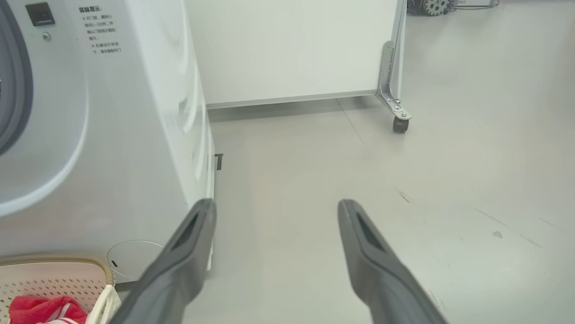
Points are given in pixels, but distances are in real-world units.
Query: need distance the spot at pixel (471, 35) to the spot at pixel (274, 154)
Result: Approx. 163.6 centimeters.
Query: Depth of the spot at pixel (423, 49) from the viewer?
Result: Approx. 174.9 centimeters.
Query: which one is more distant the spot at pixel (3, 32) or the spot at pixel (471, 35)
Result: The spot at pixel (471, 35).
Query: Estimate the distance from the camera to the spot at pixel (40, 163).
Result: Approx. 39.1 centimeters.
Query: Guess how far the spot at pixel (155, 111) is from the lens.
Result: Approx. 37.1 centimeters.
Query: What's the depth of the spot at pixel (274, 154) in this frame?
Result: Approx. 94.8 centimeters.
